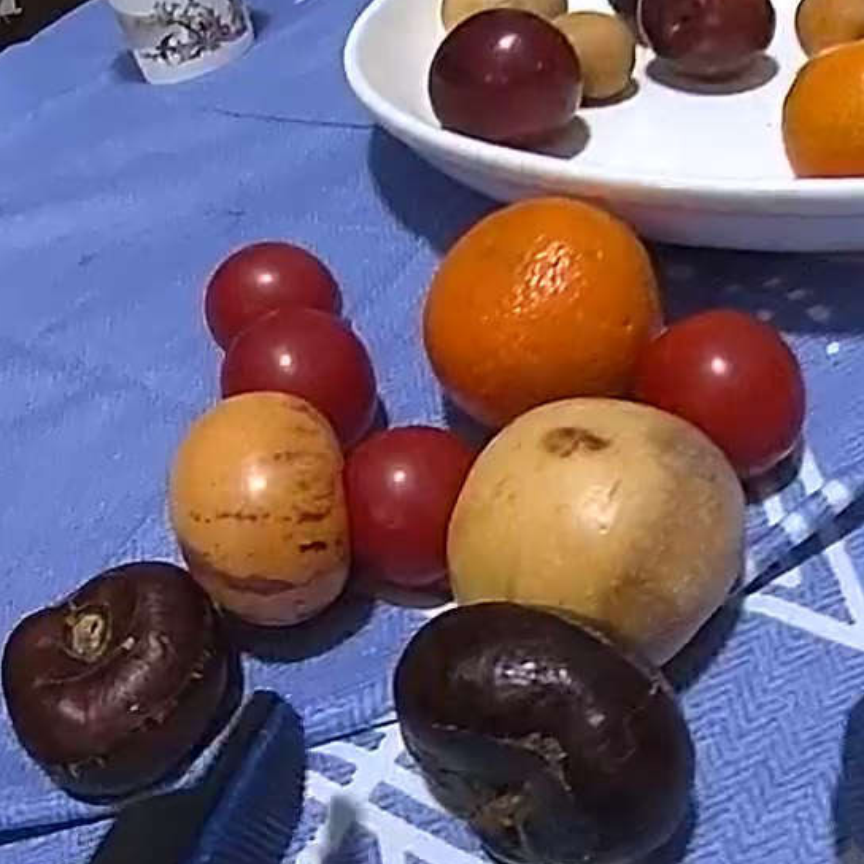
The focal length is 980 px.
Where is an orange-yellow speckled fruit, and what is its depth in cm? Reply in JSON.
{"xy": [259, 510], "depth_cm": 14.4}
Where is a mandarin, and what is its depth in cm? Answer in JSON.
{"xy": [542, 315], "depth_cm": 16.9}
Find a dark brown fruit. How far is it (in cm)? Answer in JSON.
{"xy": [545, 759], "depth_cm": 11.1}
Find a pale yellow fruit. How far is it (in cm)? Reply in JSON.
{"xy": [597, 526], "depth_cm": 13.1}
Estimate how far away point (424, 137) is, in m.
0.21
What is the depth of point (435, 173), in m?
0.27
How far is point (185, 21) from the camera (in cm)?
35.0
